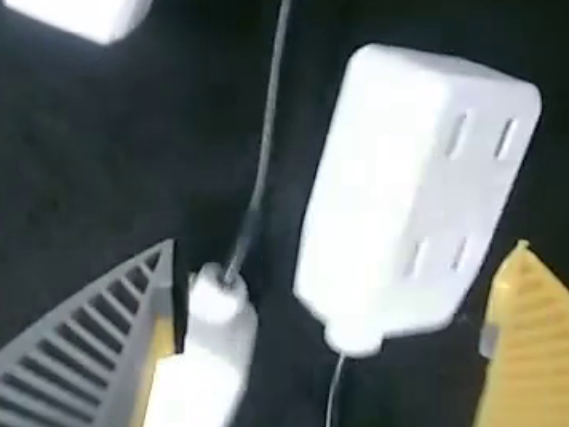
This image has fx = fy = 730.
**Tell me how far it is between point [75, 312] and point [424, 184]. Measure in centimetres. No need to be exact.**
roughly 6cm

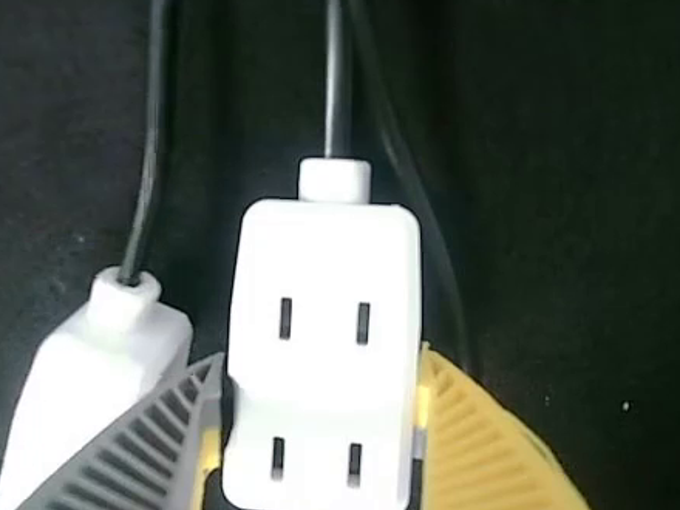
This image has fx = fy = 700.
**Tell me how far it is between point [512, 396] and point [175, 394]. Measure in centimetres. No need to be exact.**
roughly 7cm

